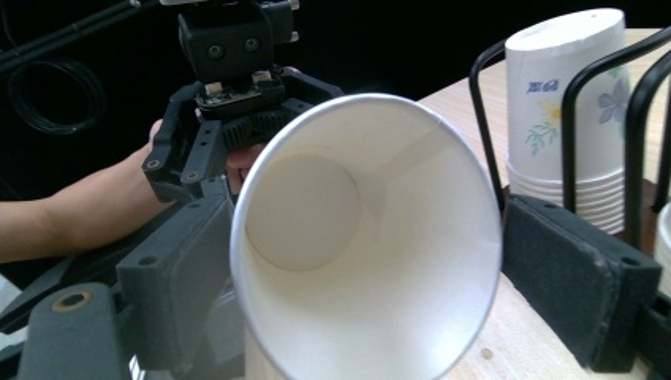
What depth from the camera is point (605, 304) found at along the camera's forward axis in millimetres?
62

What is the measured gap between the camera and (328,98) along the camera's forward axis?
18.9cm

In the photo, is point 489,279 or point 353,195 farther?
point 353,195

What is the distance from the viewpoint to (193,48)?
0.541 feet

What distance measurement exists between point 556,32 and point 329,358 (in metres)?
0.201

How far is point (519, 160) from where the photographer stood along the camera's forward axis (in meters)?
0.215

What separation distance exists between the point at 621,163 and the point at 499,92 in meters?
0.298

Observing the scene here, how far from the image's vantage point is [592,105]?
0.178 meters

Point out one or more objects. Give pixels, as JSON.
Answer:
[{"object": "cup", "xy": [364, 238]}]

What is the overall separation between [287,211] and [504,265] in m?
0.076

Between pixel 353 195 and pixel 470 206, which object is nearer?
pixel 470 206

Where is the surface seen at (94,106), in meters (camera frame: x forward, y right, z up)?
(0.808, -0.570, 0.196)

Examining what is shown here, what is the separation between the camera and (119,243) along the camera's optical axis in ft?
1.281

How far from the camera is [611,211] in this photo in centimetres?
20.5

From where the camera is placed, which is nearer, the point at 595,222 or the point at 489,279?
the point at 489,279

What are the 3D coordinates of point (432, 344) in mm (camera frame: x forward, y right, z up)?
(93, 27, -42)

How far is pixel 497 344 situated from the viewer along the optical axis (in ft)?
0.642

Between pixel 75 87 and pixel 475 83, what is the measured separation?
2.929ft
